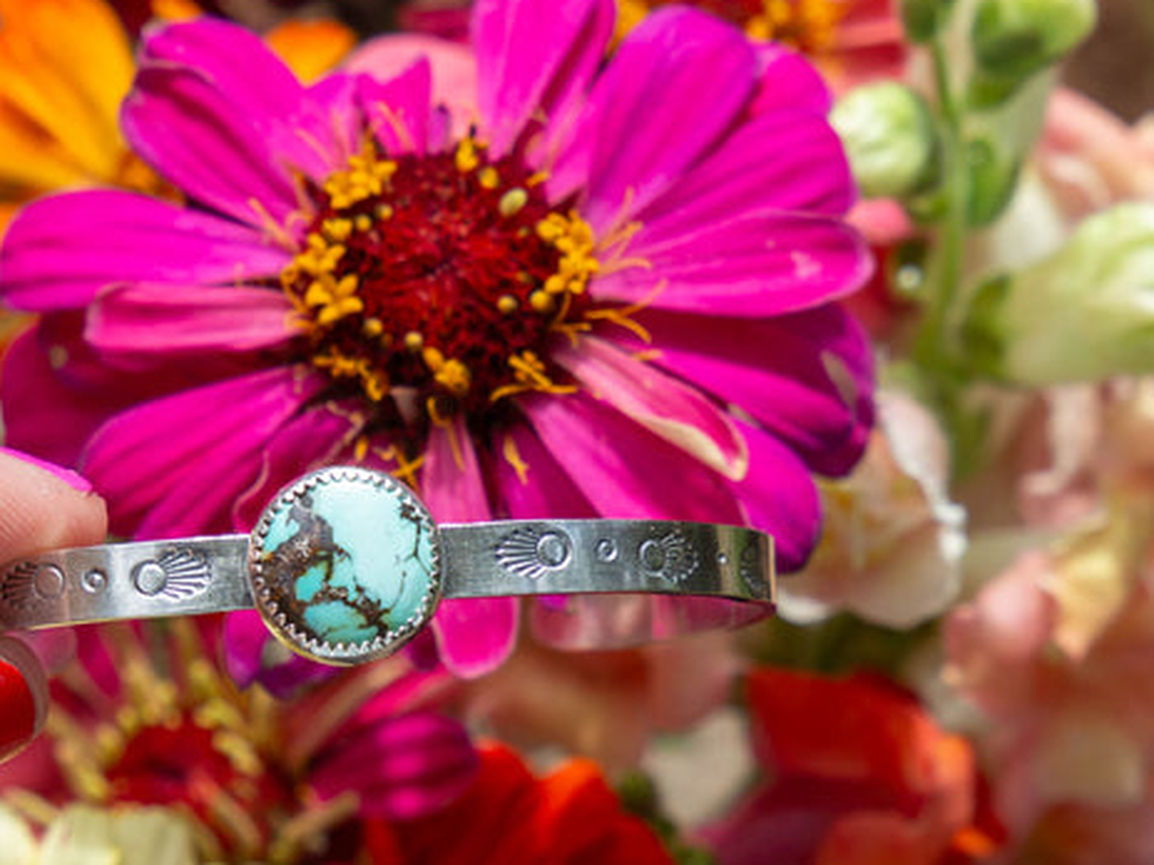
How far away does the pink zinnia flower at x=461, y=284 sit from the point where this was shot? Roughly is fine. -> Approx. 251 mm.
Tell me how wide the turquoise cabochon setting is. Roughly is fine. -> Approx. 16 mm.
What distance is the turquoise cabochon setting from the camera at? Roughly is fine. -> Approx. 233 mm.
How far does the turquoise cabochon setting at x=346, y=565 sit from the pink zinnia flower at x=461, y=284? Roughly is fine. -> Approx. 31 mm.
